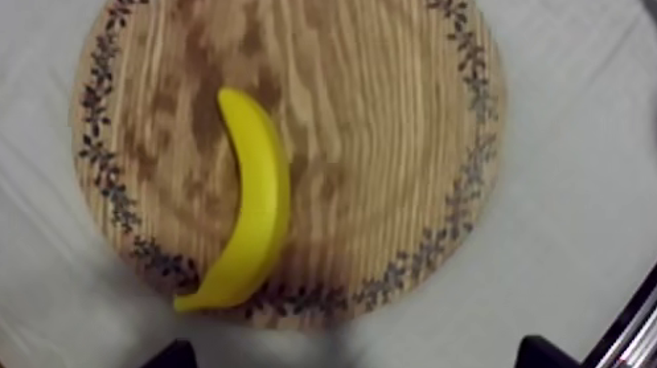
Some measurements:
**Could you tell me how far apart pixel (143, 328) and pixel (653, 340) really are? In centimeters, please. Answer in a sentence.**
The direct distance between pixel (143, 328) and pixel (653, 340) works out to 41.4 centimeters.

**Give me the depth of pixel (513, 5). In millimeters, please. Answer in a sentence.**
Along the camera's viewing axis, pixel (513, 5) is 374 millimeters out.

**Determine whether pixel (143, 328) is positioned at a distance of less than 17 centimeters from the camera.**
No

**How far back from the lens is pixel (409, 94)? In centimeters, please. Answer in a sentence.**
Pixel (409, 94) appears at a camera distance of 37.3 centimeters.

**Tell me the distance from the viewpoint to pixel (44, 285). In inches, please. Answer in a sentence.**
The estimated depth of pixel (44, 285) from the camera is 14.6 inches.

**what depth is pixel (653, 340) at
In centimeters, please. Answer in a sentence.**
The estimated depth of pixel (653, 340) from the camera is 34.5 centimeters.

